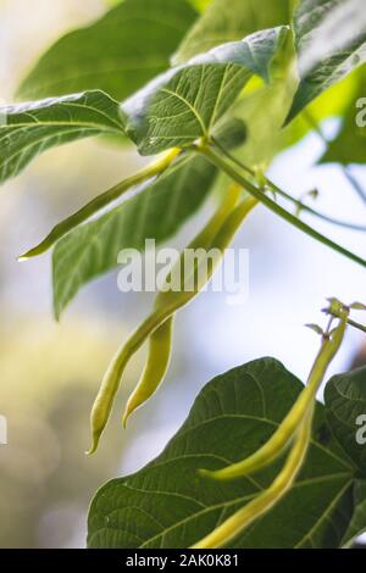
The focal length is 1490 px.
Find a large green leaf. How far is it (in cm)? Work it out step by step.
Location: (217, 446)
Opposite edges: (90, 515), (334, 444)
Apparent size = sqrt((334 - 90)**2 + (515 - 444)**2) = 254 px
True size ~ 10.4 cm
Distance from the camera = focal length * true size / apparent size = 1490 * 10.4 / 254 = 61.0 cm
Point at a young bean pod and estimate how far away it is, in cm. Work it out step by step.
Location: (168, 306)
Opposite edges: (88, 452), (239, 192)
Apparent size = sqrt((239 - 88)**2 + (452 - 192)**2) = 301 px
True size ~ 11.3 cm
Distance from the camera = focal length * true size / apparent size = 1490 * 11.3 / 301 = 55.9 cm
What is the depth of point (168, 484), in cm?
60.6
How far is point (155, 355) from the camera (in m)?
0.56
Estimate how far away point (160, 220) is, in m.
0.77
